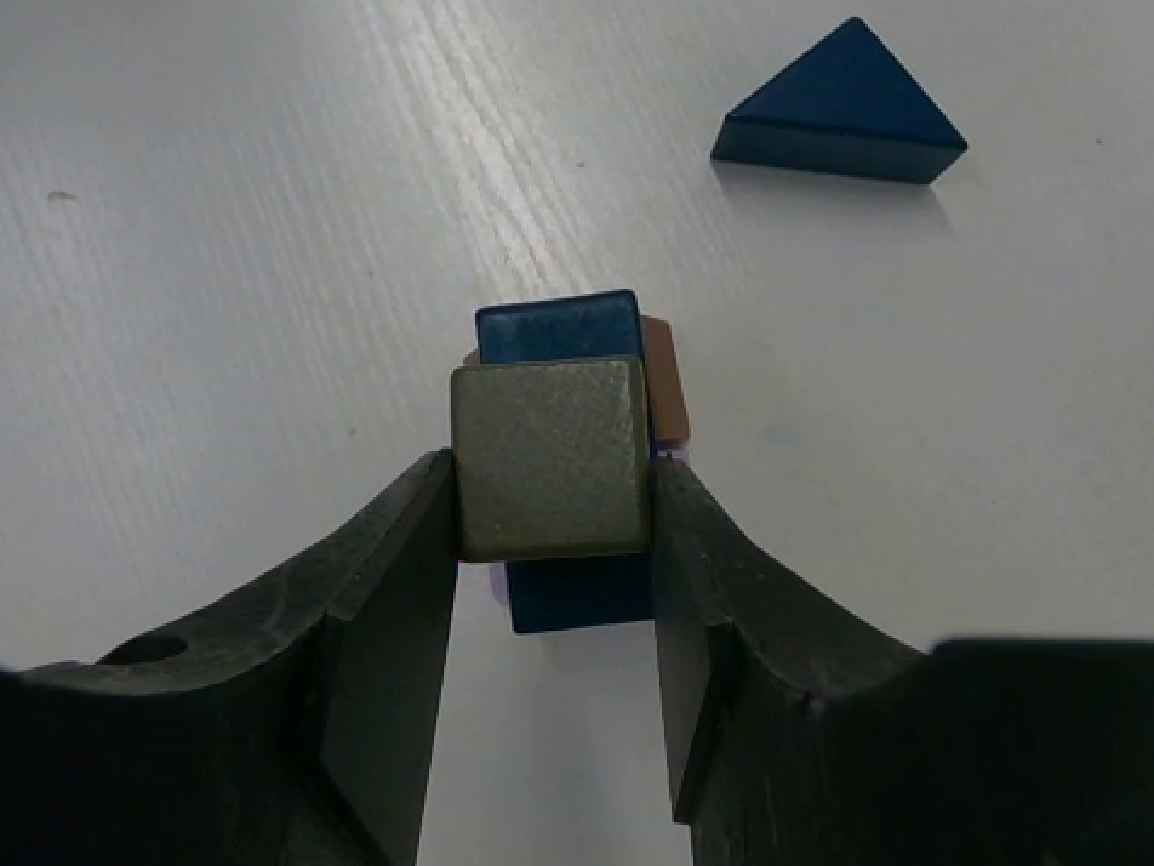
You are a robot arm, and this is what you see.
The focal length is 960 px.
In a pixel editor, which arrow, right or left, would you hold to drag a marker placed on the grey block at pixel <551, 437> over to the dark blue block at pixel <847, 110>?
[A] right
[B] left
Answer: A
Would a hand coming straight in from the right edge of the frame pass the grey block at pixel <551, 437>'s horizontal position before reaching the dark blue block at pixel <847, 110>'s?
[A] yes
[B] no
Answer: B
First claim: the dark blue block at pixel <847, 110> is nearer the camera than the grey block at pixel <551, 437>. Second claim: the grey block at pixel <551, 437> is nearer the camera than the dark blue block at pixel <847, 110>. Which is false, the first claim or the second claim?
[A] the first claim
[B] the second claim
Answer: A
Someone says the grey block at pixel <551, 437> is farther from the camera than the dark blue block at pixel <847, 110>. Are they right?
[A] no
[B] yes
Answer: A
